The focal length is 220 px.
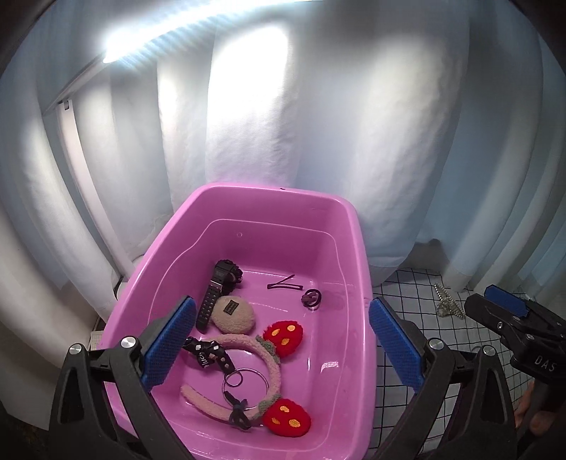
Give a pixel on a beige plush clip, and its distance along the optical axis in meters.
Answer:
[235, 313], 0.322 meters

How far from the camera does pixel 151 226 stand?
15.96 inches

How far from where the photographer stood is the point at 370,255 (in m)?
0.363

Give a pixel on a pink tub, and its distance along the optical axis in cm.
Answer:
[354, 248], 24.3 cm

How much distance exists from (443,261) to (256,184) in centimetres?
46.4

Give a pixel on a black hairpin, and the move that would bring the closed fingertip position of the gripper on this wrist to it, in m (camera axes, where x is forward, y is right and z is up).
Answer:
[285, 284], offset (0.282, 0.004, -0.057)

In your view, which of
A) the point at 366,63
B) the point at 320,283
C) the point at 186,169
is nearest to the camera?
the point at 366,63

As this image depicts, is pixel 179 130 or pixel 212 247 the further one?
pixel 212 247

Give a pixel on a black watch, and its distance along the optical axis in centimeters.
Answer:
(216, 290), 33.8 centimeters

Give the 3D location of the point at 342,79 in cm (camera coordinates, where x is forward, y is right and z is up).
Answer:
(25.1, 8.9, 23.4)

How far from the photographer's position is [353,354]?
0.555ft

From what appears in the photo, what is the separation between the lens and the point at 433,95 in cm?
16.6

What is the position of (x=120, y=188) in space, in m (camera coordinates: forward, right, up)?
(0.291, -0.283, 0.084)

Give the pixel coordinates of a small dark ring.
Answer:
[311, 297]

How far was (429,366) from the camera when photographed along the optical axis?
0.177ft

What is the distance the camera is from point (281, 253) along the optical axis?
0.395 m

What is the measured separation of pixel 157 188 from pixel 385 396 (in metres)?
0.577

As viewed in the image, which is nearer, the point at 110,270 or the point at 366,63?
the point at 366,63

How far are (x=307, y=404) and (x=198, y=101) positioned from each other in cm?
48.8

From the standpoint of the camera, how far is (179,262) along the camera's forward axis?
281 millimetres

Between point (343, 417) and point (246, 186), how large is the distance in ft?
1.065

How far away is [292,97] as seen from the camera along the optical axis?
0.238 metres
